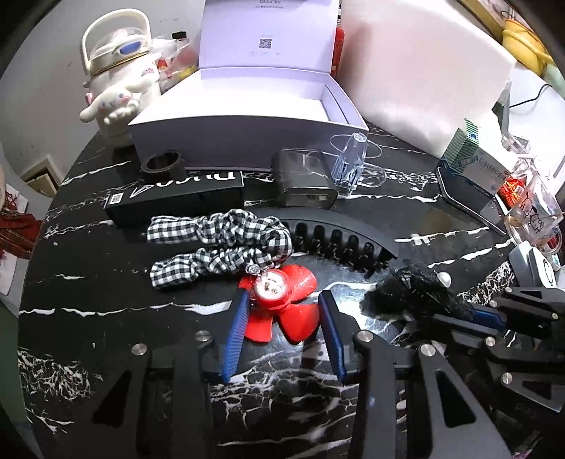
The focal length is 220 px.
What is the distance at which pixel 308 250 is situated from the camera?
0.507ft

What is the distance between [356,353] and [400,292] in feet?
0.210

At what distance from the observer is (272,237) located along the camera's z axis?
12.1cm

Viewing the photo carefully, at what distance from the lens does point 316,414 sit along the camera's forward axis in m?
0.093

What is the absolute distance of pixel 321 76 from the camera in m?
0.283

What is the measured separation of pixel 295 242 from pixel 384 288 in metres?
0.067

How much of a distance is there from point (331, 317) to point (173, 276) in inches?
3.66

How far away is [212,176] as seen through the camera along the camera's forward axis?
15.3 cm

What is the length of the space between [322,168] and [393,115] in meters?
0.229

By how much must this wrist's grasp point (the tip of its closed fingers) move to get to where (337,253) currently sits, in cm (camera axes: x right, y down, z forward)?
(4.0, -2.4, 1.8)

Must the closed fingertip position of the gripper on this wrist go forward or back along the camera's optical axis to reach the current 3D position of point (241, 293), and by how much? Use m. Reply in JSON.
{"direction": "back", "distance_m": 0.021}

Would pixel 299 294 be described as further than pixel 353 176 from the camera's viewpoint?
No

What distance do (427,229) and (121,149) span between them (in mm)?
383

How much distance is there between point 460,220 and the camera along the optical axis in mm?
195

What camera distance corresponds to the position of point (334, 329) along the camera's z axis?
85 millimetres

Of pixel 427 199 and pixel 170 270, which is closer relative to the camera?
pixel 170 270

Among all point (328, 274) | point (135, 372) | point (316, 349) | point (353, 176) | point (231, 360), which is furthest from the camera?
point (353, 176)

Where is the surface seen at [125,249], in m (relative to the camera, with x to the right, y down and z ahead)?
(-0.125, 0.008, 0.141)

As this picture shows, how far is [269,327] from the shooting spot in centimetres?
11.5

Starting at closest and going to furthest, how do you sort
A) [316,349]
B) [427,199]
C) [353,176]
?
[316,349] < [353,176] < [427,199]

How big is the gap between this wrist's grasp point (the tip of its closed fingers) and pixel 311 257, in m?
0.037

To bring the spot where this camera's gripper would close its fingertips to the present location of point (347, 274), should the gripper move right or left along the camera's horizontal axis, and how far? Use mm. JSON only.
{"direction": "right", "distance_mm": 47}

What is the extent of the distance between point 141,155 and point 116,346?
178mm

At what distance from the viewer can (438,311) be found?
10.1 cm

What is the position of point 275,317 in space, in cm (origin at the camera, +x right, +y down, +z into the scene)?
(-0.4, 4.7, 12.4)

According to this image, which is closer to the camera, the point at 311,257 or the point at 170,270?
the point at 170,270

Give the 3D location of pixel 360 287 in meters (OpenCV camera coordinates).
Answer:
(0.055, 0.034, 0.142)
